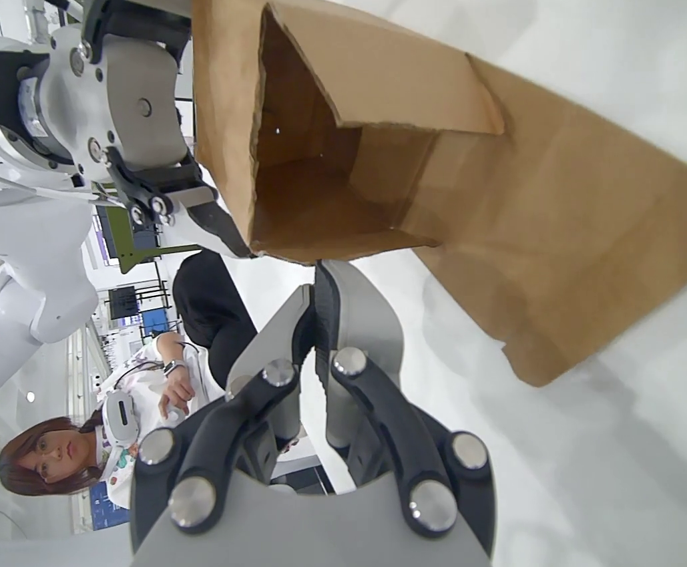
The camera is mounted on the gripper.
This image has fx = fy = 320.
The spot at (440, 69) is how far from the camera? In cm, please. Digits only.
10.5
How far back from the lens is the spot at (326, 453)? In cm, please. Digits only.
33.2
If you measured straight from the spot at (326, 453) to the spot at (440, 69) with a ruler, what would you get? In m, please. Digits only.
0.342
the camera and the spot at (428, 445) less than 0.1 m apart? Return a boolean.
true
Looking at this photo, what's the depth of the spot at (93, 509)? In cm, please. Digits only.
372.4
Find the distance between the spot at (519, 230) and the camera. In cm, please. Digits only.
11.8
